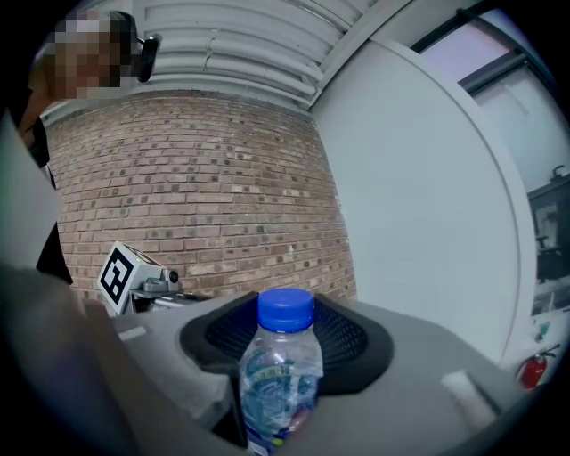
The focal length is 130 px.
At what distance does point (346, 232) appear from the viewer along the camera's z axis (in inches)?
40.24

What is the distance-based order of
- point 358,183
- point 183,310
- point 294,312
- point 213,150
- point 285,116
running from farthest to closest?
point 285,116, point 358,183, point 213,150, point 294,312, point 183,310

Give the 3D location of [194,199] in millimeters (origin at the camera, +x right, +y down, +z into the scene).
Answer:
(-463, -145, 595)

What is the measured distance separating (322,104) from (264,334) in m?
1.796

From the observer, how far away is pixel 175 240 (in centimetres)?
51.7

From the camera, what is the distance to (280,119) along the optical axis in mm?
1026

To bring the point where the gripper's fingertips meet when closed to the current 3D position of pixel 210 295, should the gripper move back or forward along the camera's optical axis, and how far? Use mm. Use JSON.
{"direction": "forward", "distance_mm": 424}

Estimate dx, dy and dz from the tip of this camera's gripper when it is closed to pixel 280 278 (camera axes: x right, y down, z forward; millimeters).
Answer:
(-27, 221, 594)

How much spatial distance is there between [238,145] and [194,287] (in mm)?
855

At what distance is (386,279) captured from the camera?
0.726 m

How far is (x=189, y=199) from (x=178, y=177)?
0.146 metres

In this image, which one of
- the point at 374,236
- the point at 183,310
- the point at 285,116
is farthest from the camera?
the point at 285,116

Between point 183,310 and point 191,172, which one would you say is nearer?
point 183,310

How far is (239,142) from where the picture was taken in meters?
0.780

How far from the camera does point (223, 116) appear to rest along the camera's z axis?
775 millimetres

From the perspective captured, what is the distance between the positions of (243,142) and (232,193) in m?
0.410

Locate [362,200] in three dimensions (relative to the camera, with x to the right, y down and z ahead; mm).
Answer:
(551, -196, 895)

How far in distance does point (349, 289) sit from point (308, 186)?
0.832 meters

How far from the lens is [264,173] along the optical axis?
2.661 feet

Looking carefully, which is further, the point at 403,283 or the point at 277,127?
the point at 277,127

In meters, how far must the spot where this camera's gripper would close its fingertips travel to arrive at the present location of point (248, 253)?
0.586

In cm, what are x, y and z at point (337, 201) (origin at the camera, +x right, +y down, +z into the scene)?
(42.7, -21.5, 106.0)

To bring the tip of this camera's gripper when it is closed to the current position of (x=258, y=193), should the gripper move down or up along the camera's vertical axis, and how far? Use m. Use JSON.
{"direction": "up", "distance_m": 0.251}

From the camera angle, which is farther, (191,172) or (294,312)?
(191,172)

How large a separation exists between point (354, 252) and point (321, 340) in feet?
3.355

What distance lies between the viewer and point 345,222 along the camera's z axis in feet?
3.413

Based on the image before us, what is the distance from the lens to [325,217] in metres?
0.952
